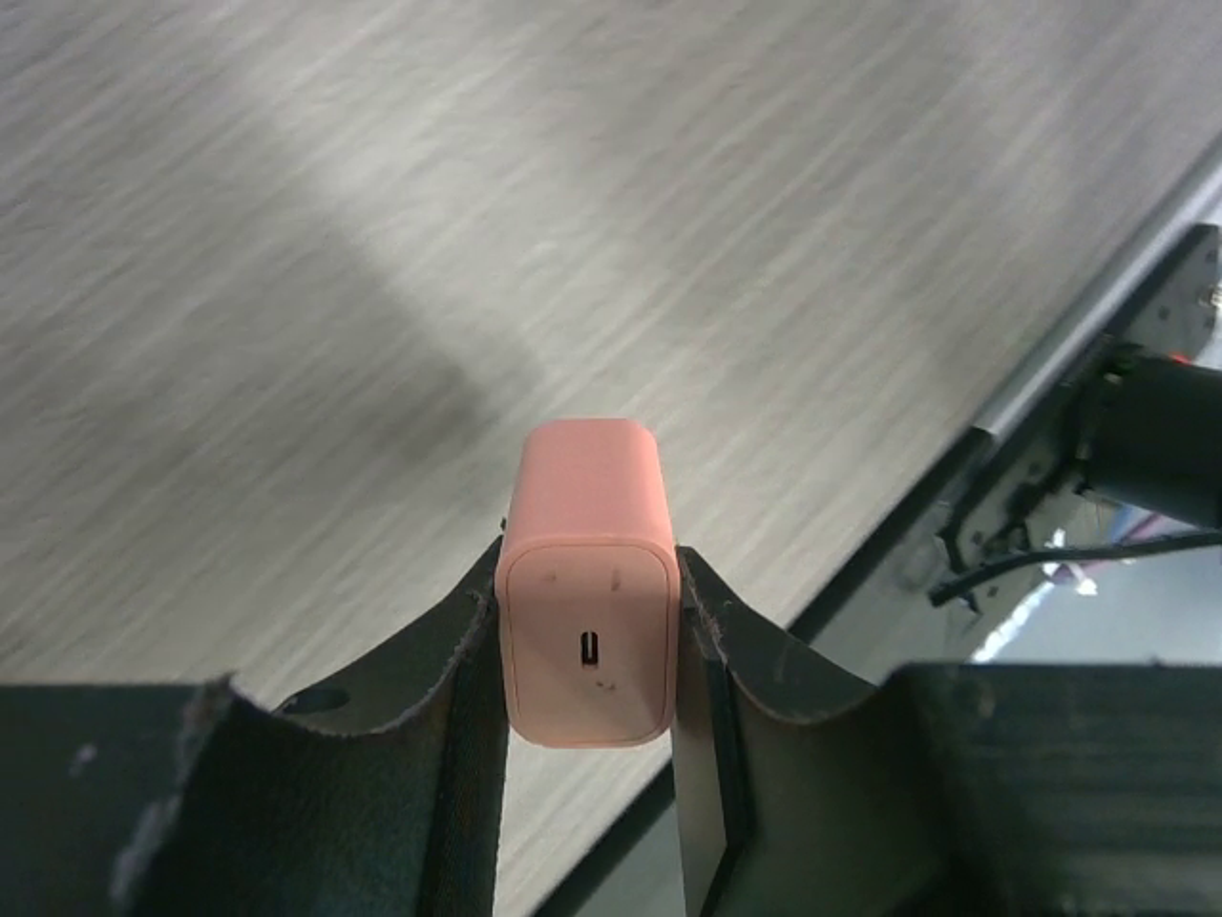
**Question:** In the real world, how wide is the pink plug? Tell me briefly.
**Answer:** From the image, the width of the pink plug is estimated at 0.027 m.

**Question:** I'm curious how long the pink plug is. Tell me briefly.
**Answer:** The actual length of the pink plug is close to 0.057 m.

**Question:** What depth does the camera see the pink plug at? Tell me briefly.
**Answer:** The pink plug sits 0.120 m from the camera.

